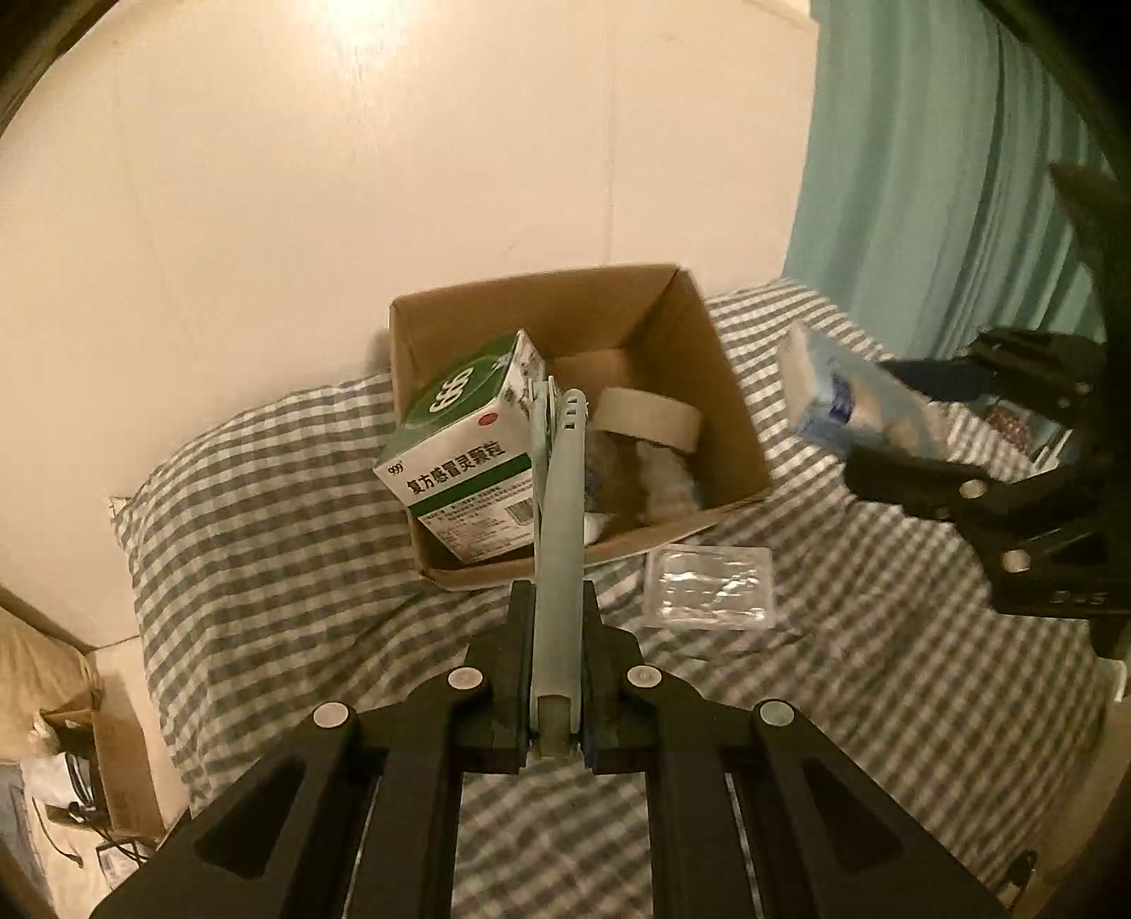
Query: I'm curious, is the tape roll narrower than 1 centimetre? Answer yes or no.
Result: no
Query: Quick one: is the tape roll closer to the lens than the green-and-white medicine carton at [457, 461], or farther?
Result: farther
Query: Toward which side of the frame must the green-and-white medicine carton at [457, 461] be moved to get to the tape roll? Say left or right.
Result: right
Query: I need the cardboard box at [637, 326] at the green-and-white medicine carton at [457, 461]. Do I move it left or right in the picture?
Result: left
